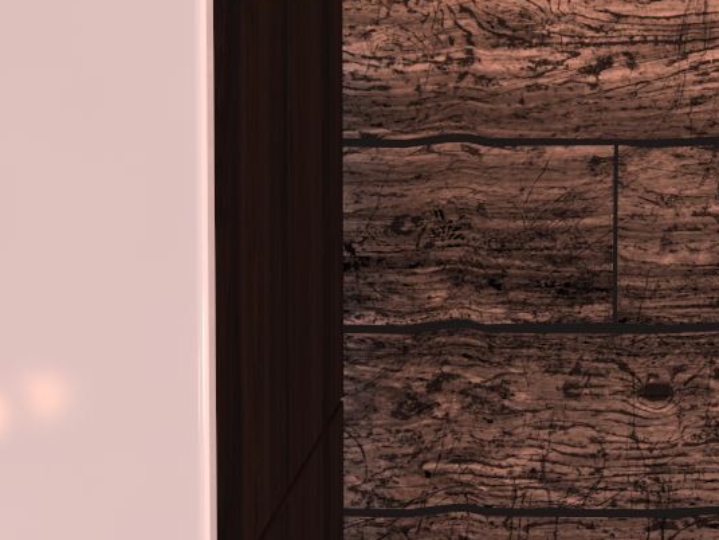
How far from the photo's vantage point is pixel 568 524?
1.22 metres

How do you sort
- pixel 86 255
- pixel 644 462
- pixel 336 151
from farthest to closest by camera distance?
pixel 644 462 > pixel 336 151 > pixel 86 255

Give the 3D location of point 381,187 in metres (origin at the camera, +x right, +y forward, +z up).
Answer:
(0.02, 1.23, 0.08)

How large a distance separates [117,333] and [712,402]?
1.02m

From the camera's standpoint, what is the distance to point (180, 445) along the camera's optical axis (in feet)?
0.97

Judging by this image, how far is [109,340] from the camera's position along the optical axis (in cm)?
30

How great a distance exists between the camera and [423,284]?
1.23 meters

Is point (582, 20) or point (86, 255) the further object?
point (582, 20)

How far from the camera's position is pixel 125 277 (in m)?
0.30

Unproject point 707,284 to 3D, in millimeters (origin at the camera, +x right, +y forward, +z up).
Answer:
(360, 1219, -15)

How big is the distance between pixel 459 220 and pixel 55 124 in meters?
0.95

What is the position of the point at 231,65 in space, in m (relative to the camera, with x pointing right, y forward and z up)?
(-0.04, 0.36, 0.06)

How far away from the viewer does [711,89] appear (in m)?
1.23

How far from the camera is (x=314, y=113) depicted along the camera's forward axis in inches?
27.2

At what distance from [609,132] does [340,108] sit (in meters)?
0.38

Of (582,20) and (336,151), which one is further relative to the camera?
(582,20)

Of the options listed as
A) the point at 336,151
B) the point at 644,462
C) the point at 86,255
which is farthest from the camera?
the point at 644,462

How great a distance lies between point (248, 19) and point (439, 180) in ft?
2.75

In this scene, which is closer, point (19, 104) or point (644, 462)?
point (19, 104)

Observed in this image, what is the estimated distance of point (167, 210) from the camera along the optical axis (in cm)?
30

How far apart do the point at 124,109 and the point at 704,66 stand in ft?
3.38

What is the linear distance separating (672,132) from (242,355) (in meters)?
0.94

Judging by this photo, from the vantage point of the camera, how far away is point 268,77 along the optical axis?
46 cm
